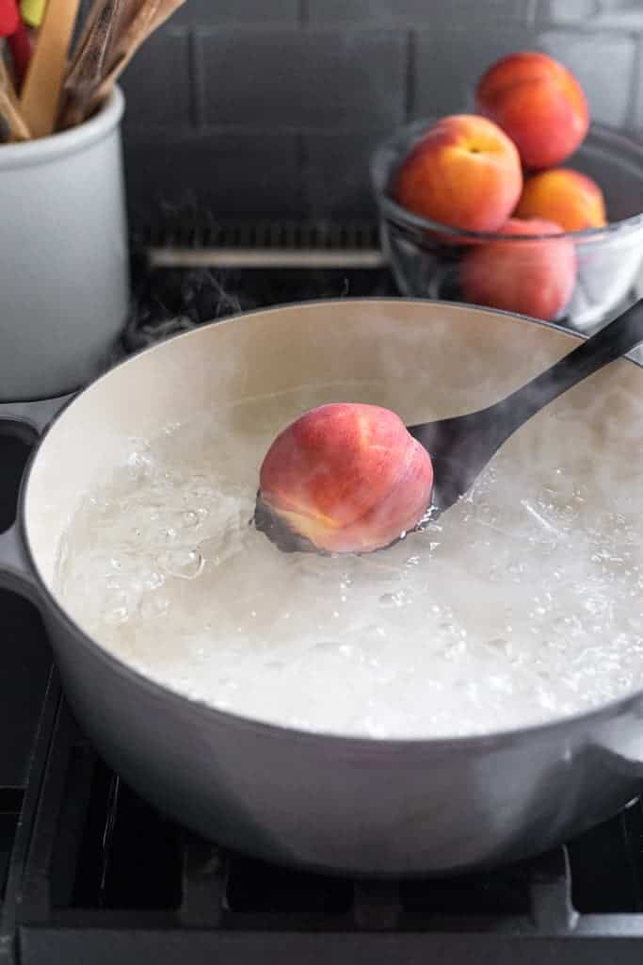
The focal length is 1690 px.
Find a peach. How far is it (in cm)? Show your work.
Position in the image: (346, 478)
Endpoints: (262, 470), (431, 483)
Apparent size = sqrt((431 - 262)^2 + (483 - 470)^2) = 169 px
True size: about 7.2 cm
Depth = focal length * true size / apparent size = 1690 * 7.2 / 169 = 72.0 cm
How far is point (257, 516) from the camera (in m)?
0.735
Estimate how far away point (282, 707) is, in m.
0.657
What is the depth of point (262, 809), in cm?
62.7
